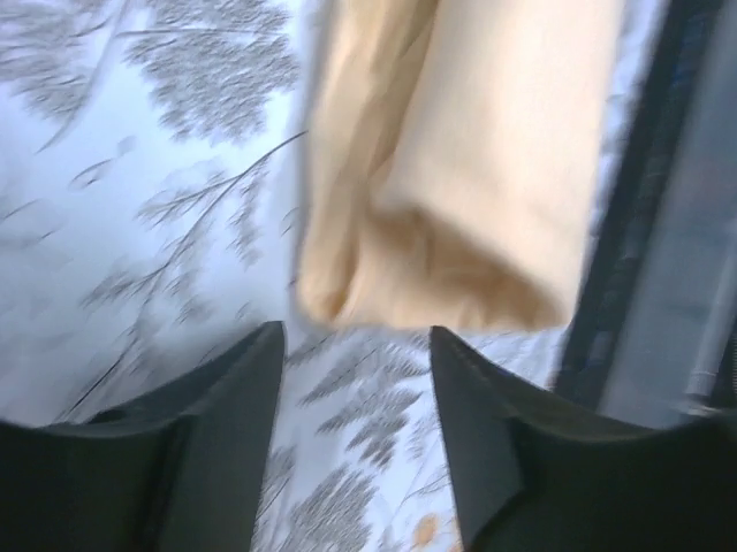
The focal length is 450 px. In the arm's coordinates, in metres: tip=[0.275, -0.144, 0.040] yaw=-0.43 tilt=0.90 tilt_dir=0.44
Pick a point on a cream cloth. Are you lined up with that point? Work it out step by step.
Cream cloth: at (458, 108)
Where the gripper would land, going straight down: (321, 319)
Offset right in the picture ≈ 0.023 m
Offset up in the picture ≈ 0.071 m
Picture right, in the arm's axes = (cos(yaw), sin(yaw)) = (cos(-0.43), sin(-0.43)) = (0.909, -0.417)
Picture up, in the arm's axes = (-sin(yaw), cos(yaw)) = (0.417, 0.909)
Move = offset right · picture right + offset up · picture up = 0.023 · (0.909, -0.417) + 0.071 · (0.417, 0.909) = (0.051, 0.055) m
New position = tip + move = (0.275, -0.144) + (0.051, 0.055) = (0.326, -0.089) m
Length of the move = √(0.051² + 0.055²) = 0.075 m
Lined up (within 0.02 m)? 0.075 ≥ 0.02, so no
